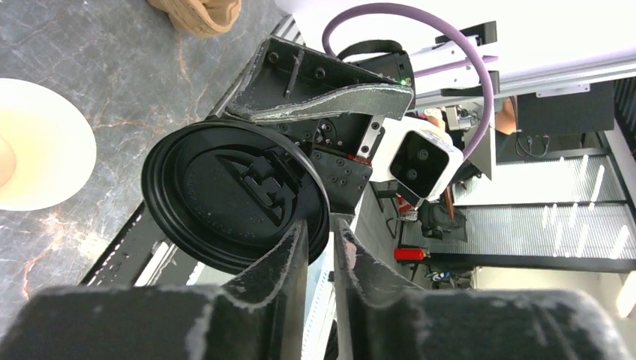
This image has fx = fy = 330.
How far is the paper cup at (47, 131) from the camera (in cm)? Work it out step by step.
Physical size: about 8.5 cm
Endpoints: (47, 206), (48, 89)
Size in pixels = sqrt((48 - 47)^2 + (206 - 89)^2) = 117 px
Depth = focal length * physical size / size in pixels = 330 * 8.5 / 117 = 24.0 cm
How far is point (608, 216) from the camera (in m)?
3.37
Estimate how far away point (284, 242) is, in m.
0.11
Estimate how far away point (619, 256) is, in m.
3.30
